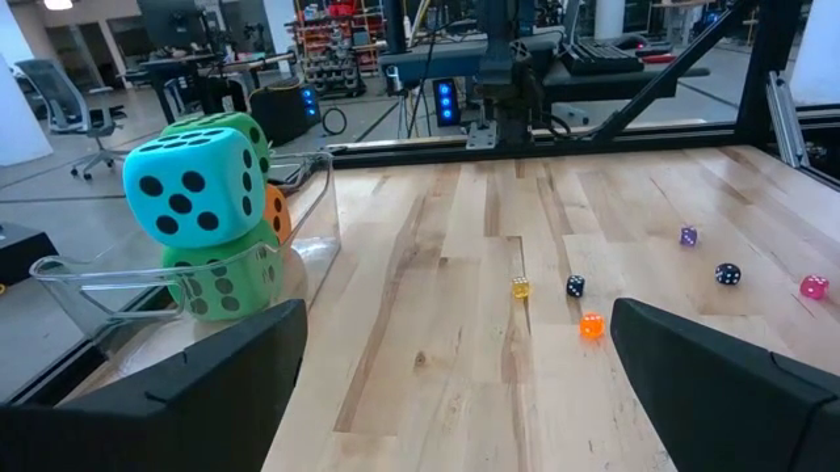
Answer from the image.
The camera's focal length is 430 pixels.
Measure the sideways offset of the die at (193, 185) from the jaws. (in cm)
left 18.0
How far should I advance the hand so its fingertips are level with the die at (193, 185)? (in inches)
8.2
